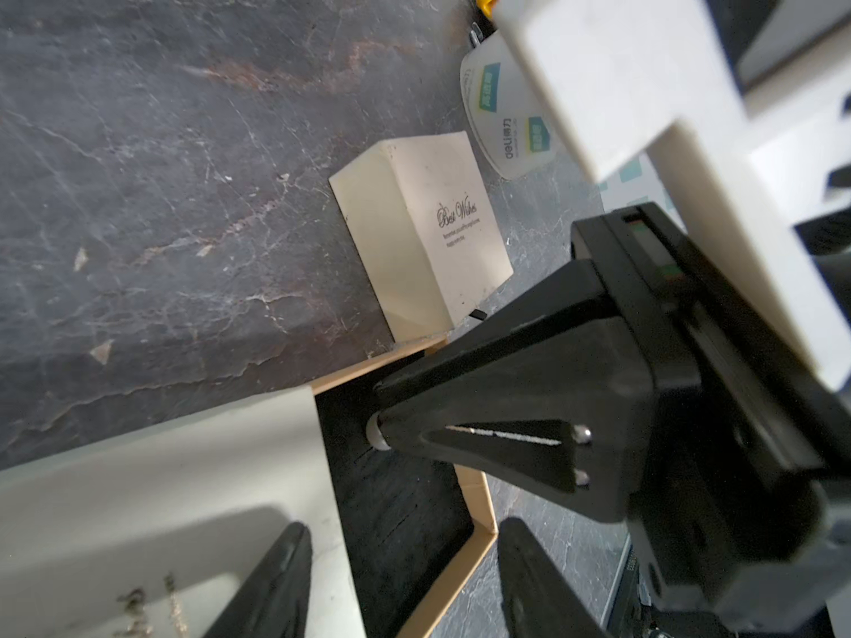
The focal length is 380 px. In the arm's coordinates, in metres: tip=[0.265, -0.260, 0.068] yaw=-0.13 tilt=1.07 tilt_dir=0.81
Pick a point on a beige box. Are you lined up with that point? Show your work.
Beige box: at (410, 192)
Going straight down, the gripper lands at: (348, 534)
Offset right in the image: about 0.022 m
Offset up in the image: about 0.119 m
Image right, in the arm's axes = (cos(yaw), sin(yaw)) = (cos(-0.13), sin(-0.13)) = (0.992, -0.130)
Image up, in the arm's axes = (-sin(yaw), cos(yaw)) = (0.130, 0.992)
Move = offset right * image right + offset up * image up = 0.022 * (0.992, -0.130) + 0.119 * (0.130, 0.992) = (0.037, 0.115) m
New position = tip + move = (0.265, -0.260) + (0.037, 0.115) = (0.302, -0.145) m
Distance to move = sqrt(0.037^2 + 0.115^2) = 0.121 m
Lined up (within 0.02 m)? 0.121 >= 0.02, so no
